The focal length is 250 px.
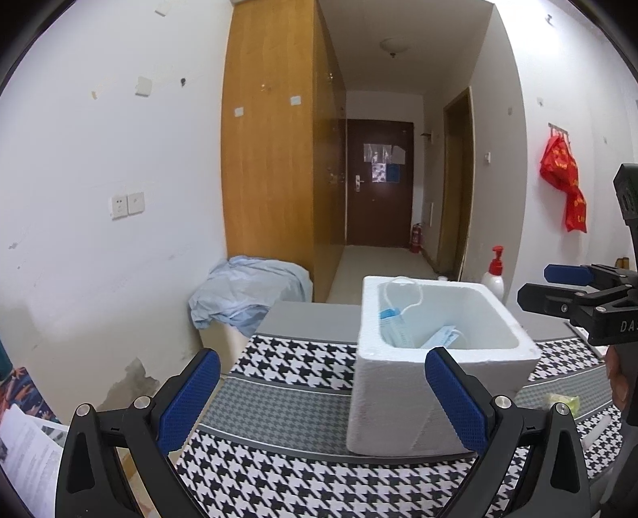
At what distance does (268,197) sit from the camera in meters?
1.429

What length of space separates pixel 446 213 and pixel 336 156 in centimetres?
139.3

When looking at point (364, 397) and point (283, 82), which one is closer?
point (364, 397)

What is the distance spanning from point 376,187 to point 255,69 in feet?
9.208

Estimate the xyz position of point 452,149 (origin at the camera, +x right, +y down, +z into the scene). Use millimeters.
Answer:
(1489, -1264, 2306)

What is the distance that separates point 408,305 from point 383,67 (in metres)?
3.272

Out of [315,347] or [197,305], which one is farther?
[197,305]

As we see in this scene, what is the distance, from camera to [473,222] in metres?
1.818

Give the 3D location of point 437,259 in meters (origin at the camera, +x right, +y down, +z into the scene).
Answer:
(1.439, -0.010, 2.770)

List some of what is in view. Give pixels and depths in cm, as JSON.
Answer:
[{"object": "box", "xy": [401, 391], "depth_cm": 17.5}, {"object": "cloth-covered bin", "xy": [247, 294], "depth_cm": 117.9}, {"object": "mask", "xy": [401, 326], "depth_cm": 28.1}]

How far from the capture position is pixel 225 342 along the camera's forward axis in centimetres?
114.3

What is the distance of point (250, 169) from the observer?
1.395 m

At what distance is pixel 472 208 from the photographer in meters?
1.828

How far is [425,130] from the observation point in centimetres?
316.7

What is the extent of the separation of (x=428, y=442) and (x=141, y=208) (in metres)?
1.150

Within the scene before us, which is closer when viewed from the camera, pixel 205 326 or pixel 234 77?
pixel 205 326

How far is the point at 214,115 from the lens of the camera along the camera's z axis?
1241 millimetres

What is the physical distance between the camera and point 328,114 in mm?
1790
